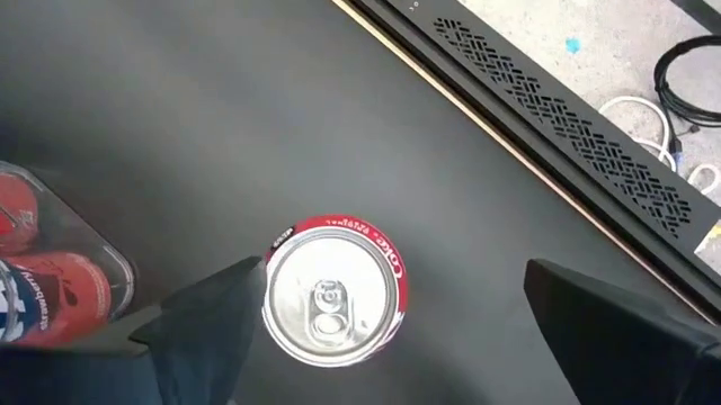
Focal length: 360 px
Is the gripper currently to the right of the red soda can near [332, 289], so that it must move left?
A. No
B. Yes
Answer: B.
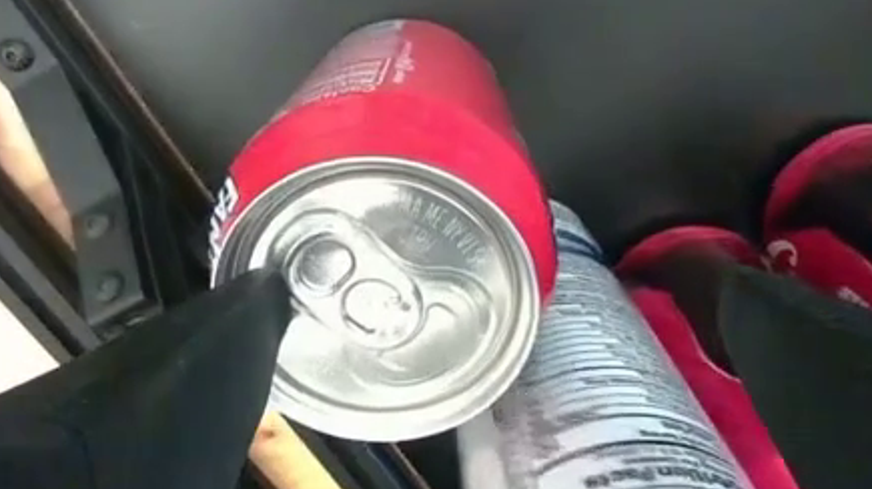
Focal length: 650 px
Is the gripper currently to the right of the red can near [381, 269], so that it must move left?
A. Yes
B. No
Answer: A.
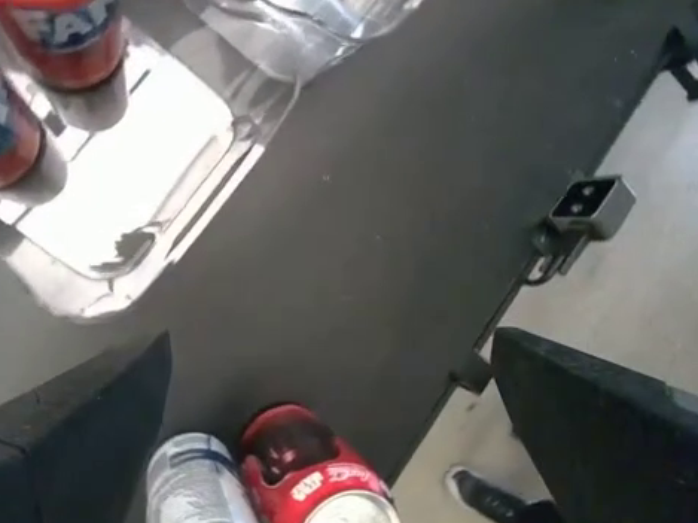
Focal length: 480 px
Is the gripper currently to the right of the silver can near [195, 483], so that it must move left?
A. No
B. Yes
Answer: B.
